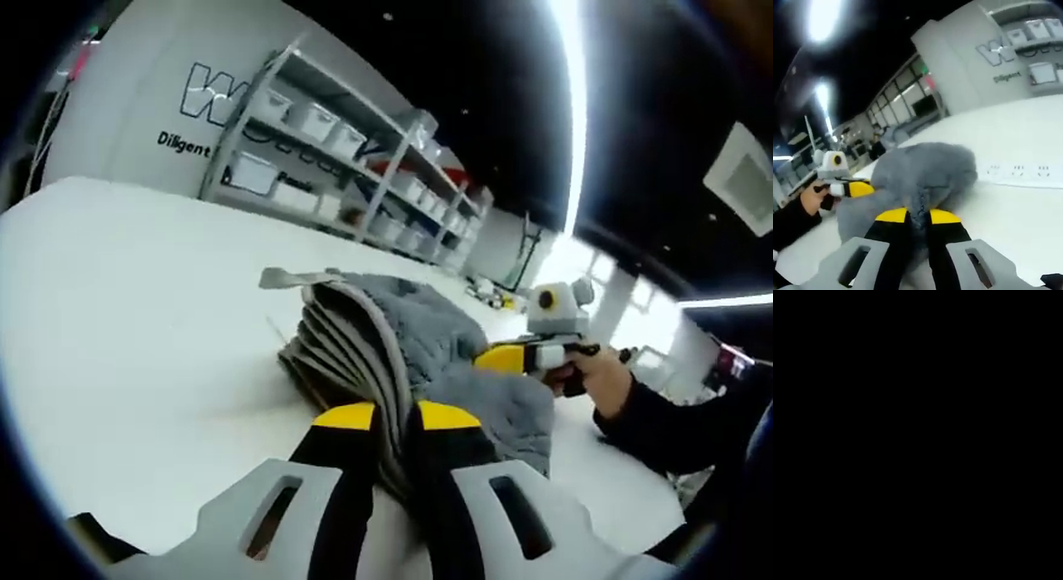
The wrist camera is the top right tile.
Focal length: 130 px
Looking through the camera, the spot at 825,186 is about 20.3 cm away.
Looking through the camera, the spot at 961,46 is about 174.2 cm away.
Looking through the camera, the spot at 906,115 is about 449.2 cm away.
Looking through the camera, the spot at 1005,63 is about 141.4 cm away.
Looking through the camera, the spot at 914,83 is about 355.8 cm away.
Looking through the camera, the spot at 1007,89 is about 163.9 cm away.
